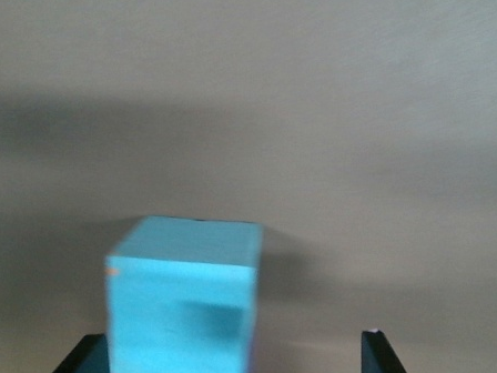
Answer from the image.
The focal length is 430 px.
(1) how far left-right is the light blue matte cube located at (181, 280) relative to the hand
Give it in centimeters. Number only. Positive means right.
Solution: -2
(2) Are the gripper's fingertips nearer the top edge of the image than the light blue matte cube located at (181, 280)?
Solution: no
